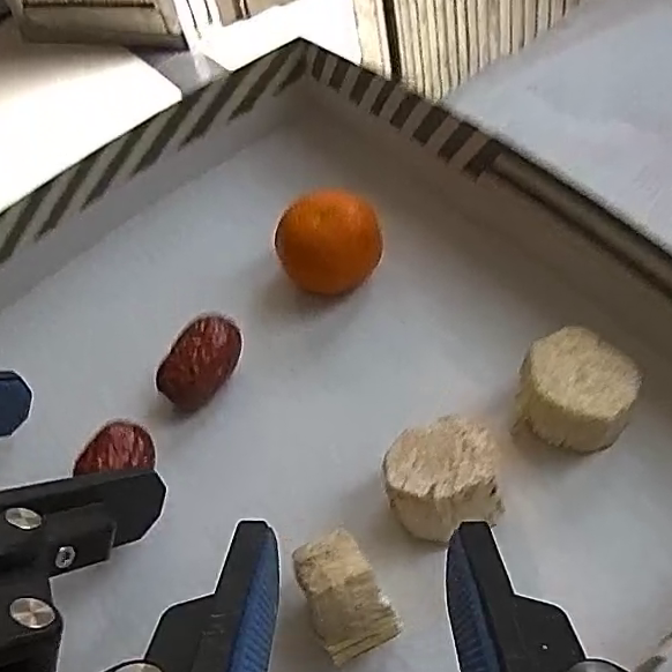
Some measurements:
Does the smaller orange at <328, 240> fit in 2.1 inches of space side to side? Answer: Yes
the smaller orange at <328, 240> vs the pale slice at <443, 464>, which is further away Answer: smaller orange
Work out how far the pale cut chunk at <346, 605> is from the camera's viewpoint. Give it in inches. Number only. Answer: 5.7
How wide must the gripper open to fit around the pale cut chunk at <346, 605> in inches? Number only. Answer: 0.6
